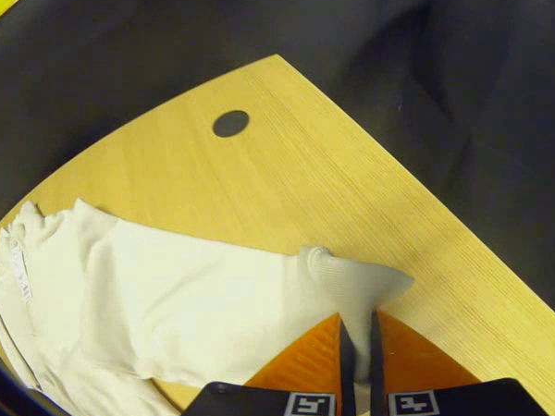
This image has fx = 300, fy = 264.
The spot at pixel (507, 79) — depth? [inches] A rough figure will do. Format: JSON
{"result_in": 14}
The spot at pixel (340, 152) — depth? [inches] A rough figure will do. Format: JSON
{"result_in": 13}
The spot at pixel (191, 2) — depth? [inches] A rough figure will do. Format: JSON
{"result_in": 14}
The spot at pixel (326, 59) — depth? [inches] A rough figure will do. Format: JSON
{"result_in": 21}
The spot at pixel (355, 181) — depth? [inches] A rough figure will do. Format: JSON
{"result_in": 12}
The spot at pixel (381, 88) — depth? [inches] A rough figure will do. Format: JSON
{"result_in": 25}
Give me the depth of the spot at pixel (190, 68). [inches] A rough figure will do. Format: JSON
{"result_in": 18}
